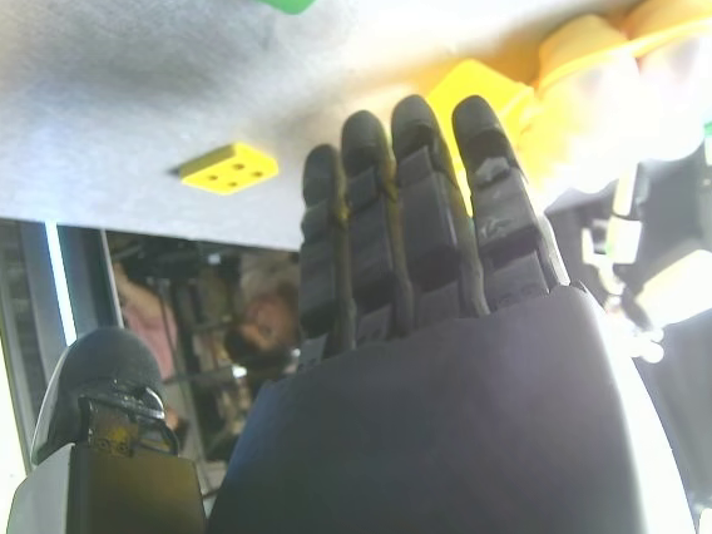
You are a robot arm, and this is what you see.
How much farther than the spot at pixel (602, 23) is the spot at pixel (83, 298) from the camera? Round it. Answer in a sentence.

I'd say 22 cm.

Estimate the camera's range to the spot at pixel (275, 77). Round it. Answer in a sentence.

The depth is 16 cm.

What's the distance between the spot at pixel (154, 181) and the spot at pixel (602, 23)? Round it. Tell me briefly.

About 22 cm, straight-line.

